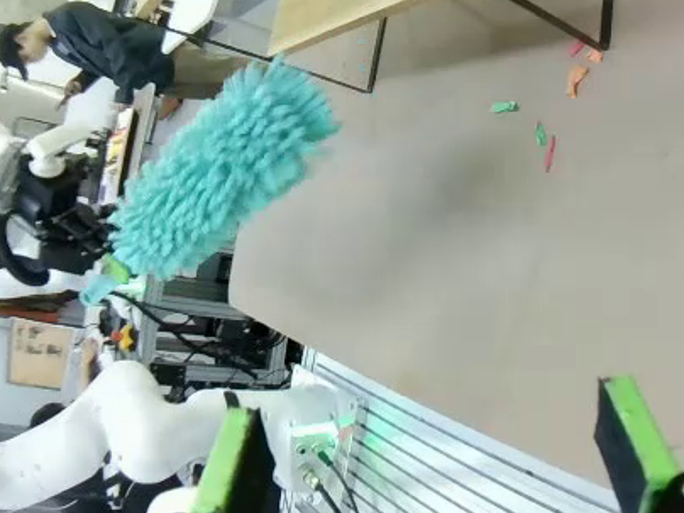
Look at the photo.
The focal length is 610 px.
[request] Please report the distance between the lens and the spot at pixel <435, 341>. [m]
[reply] 0.646 m
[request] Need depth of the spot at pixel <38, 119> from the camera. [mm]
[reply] 4952 mm
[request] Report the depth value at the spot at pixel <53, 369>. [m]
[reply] 3.010 m
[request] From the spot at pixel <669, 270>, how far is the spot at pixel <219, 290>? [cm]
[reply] 255.5 cm
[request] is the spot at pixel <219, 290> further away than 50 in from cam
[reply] yes
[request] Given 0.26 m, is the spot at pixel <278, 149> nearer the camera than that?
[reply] no
